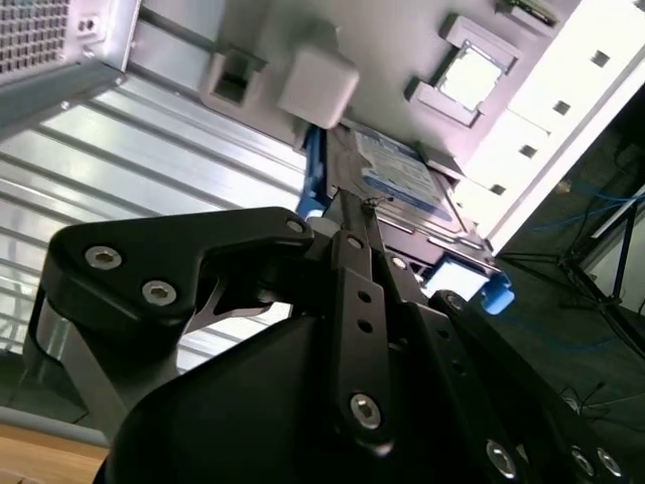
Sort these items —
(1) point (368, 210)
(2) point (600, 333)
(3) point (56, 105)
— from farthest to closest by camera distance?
(2) point (600, 333) → (3) point (56, 105) → (1) point (368, 210)

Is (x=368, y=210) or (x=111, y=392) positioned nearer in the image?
(x=111, y=392)

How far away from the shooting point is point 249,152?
13.09 inches

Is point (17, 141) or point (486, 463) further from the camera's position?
point (17, 141)

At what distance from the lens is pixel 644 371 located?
1.615 metres

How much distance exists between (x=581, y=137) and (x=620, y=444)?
2.263m

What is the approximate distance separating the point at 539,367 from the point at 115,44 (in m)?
1.820

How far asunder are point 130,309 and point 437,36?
28.5 cm

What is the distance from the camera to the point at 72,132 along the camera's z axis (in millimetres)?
324

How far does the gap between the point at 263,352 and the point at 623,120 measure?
1380mm

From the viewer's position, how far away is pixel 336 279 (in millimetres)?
95

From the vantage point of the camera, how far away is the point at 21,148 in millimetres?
332

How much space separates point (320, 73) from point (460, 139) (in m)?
0.191

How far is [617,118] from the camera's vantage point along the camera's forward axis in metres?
1.099

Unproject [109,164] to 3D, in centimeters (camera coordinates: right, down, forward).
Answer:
(-18.2, -6.4, 33.9)

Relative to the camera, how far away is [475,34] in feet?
0.883

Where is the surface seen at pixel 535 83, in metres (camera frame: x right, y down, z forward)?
(0.163, -0.119, 0.301)

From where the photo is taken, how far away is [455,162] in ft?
1.027

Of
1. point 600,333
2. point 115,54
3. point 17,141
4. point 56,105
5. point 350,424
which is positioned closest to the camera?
point 350,424

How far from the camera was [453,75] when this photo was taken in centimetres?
28.0

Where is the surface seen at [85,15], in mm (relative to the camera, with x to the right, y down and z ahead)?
(-143, -135, 238)

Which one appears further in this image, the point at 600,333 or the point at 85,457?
the point at 600,333
